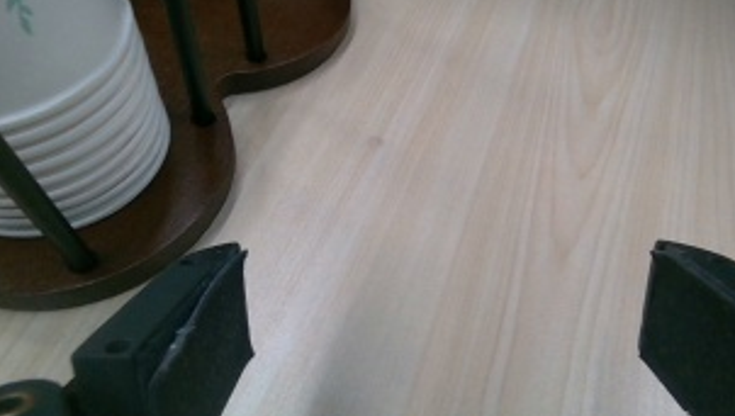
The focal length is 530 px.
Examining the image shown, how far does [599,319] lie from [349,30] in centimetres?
16.3

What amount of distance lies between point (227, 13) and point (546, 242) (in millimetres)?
159

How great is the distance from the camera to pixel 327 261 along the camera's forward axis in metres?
0.177

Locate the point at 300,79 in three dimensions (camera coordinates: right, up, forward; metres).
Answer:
(-0.027, 0.053, 0.225)

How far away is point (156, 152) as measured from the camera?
0.174 meters

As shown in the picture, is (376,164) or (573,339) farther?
(376,164)

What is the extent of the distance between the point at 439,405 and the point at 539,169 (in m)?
0.103

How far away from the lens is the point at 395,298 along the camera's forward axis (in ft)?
0.561

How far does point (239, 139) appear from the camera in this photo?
0.668 feet

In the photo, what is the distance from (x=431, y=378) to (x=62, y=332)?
11.0 cm

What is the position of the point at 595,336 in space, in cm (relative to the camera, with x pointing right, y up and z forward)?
(7.5, -4.2, 16.7)

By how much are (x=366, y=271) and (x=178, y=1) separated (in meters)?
0.097

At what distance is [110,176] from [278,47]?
3.57 inches

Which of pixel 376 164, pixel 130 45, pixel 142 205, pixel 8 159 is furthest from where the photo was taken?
pixel 376 164

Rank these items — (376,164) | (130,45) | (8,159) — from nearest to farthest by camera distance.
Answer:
(8,159) < (130,45) < (376,164)

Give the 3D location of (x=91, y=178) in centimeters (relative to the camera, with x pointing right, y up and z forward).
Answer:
(-7.7, 0.8, 15.3)

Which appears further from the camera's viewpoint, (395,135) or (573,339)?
(395,135)

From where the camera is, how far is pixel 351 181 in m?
0.197

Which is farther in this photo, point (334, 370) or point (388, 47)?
point (388, 47)

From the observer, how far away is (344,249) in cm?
18.0

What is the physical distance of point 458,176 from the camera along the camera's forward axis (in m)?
0.201

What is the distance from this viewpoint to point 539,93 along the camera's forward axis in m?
0.231

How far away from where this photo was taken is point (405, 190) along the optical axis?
196 millimetres
